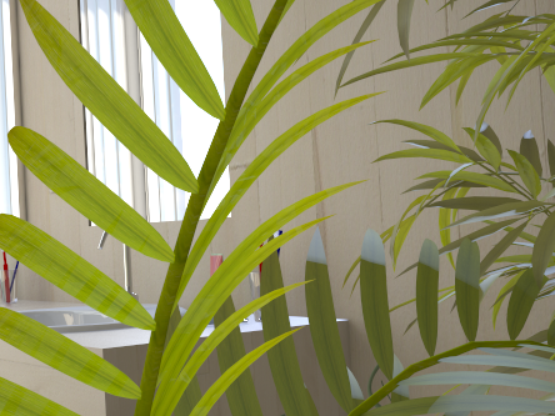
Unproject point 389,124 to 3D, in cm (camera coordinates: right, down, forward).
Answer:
(20, -15, 201)

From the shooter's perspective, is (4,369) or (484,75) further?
(4,369)

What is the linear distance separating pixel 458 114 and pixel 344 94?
0.94ft

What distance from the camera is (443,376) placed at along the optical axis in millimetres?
613

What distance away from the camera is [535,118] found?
1.76m

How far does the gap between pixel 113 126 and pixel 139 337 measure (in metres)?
1.62

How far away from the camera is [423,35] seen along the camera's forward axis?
1.94 metres

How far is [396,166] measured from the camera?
200 centimetres

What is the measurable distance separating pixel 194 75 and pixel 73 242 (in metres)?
2.66

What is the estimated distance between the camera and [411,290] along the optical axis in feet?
6.51

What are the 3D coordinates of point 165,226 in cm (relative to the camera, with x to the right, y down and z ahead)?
(-27, 4, 262)

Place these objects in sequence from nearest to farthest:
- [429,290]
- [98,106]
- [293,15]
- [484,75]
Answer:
[98,106] → [429,290] → [484,75] → [293,15]

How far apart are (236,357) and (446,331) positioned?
1.34 meters

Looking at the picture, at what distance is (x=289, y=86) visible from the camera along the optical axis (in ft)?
1.63

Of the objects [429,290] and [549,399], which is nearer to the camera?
[429,290]

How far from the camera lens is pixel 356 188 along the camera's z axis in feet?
6.85

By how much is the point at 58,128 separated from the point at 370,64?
1265 mm

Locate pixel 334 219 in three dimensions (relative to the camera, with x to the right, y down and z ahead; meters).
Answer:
(0.11, 0.02, 2.14)

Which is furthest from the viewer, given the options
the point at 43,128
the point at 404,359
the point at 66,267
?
the point at 43,128

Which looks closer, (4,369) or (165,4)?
(165,4)

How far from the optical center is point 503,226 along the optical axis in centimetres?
79

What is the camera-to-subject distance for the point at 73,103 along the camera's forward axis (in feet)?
9.72

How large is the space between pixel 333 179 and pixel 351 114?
133 millimetres
